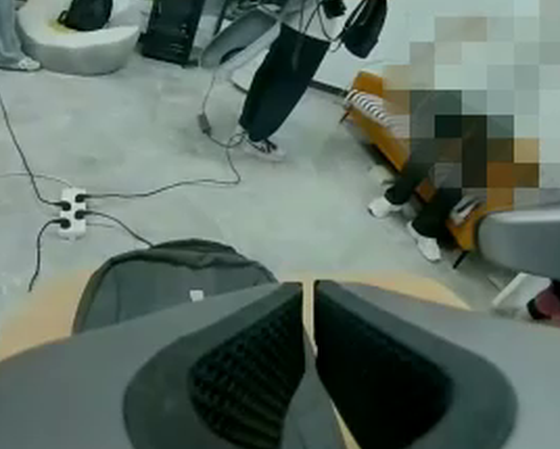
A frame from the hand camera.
Operator: Check whether the distance from the camera to pixel x=327, y=136 is below 10 feet.
Robot: Yes.
Operator: Looking at this photo, what's the depth of pixel x=331, y=99?
Robot: 9.3 feet.
Operator: How far is pixel x=368, y=113 from me, looking through this camera?
Robot: 6.7 feet.
Operator: How far away from the viewer does pixel x=67, y=132 sit?
Robot: 4.2 feet.
Operator: How far from the camera would you say pixel x=287, y=151 is?
Robot: 6.0 feet.
